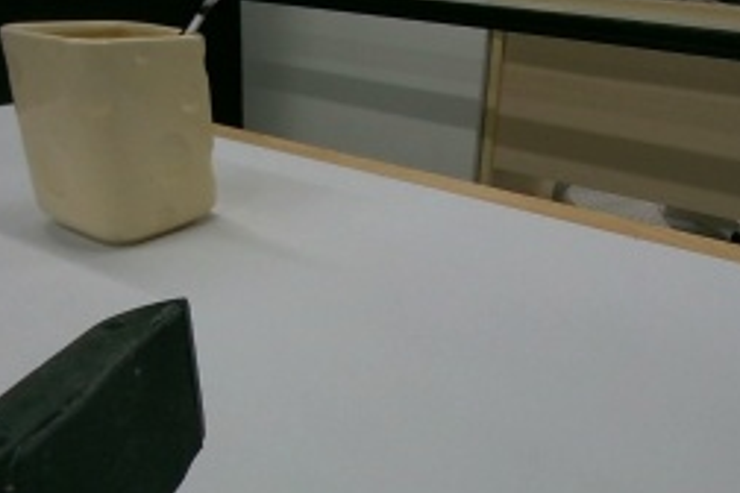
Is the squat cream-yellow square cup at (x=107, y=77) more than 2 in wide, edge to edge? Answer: yes
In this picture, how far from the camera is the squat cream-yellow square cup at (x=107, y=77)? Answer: 0.312 m
